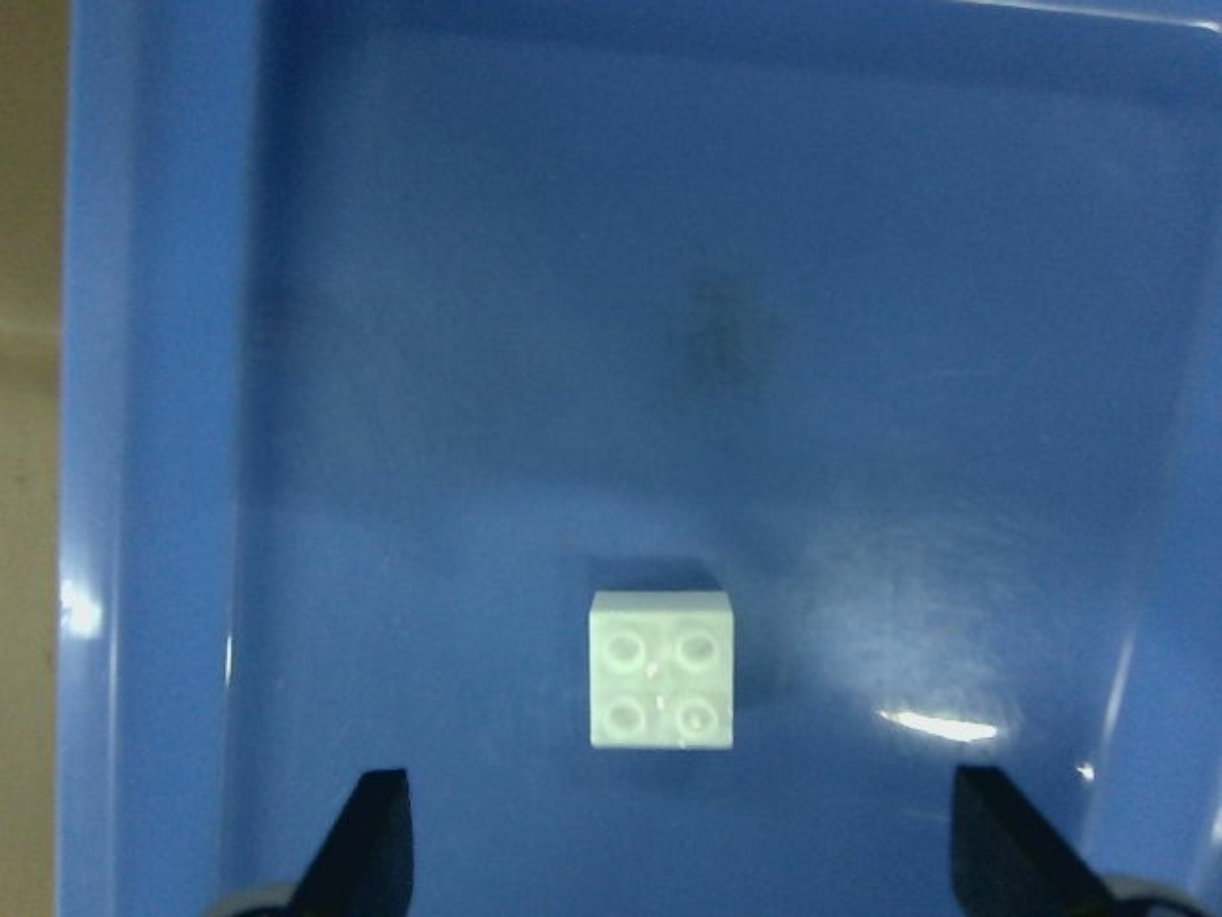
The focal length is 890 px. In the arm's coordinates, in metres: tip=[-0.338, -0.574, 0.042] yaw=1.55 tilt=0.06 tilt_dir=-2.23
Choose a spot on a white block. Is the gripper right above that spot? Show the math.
White block: pixel (659, 644)
Going straight down, the gripper lands at: (681, 712)
Offset right in the picture ≈ -0.004 m
Offset up in the picture ≈ 0.015 m
Picture right, in the arm's axes = (cos(yaw), sin(yaw)) = (cos(1.55), sin(1.55)) = (0.021, 1.000)
Picture up, in the arm's axes = (-sin(yaw), cos(yaw)) = (-1.000, 0.021)
Move = offset right × picture right + offset up × picture up = -0.004 × (0.021, 1.000) + 0.015 × (-1.000, 0.021) = (-0.015, -0.004) m
Goal = tip + move = (-0.338, -0.574) + (-0.015, -0.004) = (-0.353, -0.578) m
Length of the move = √((-0.015)² + (-0.004)²) = 0.016 m
Lined up (within 0.02 m)? 0.016 < 0.02, so yes
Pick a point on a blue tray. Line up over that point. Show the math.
Blue tray: pixel (506, 310)
Going straight down, the gripper lands at: (681, 712)
Offset right in the picture ≈ -0.039 m
Offset up in the picture ≈ 0.089 m
Picture right, in the arm's axes = (cos(yaw), sin(yaw)) = (cos(1.55), sin(1.55)) = (0.021, 1.000)
Picture up, in the arm's axes = (-sin(yaw), cos(yaw)) = (-1.000, 0.021)
Move = offset right × picture right + offset up × picture up = -0.039 × (0.021, 1.000) + 0.089 × (-1.000, 0.021) = (-0.090, -0.037) m
Goal = tip + move = (-0.338, -0.574) + (-0.090, -0.037) = (-0.428, -0.611) m
Length of the move = √((-0.090)² + (-0.037)²) = 0.097 m
Lined up already (within 0.02 m)? 0.097 ≥ 0.02, so no
